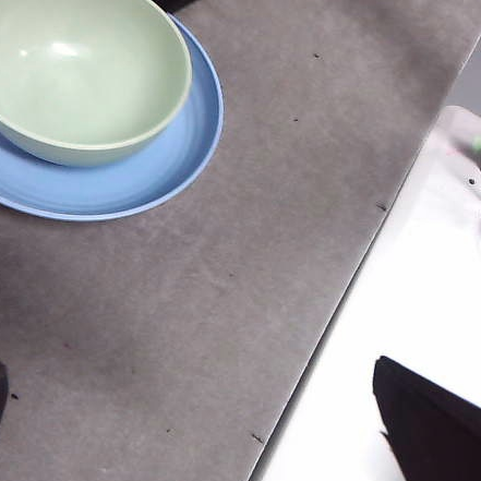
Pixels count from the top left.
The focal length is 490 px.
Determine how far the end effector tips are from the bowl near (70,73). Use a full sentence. The bowl near (70,73) is located 32.8 cm from the end effector's fingertips.
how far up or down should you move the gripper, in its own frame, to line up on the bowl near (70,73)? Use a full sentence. For the arm to point straight at the bowl near (70,73), its up/down shift in the gripper's own frame is 6.7 cm up.
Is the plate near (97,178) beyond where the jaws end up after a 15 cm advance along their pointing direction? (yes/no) yes
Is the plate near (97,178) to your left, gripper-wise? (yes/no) yes
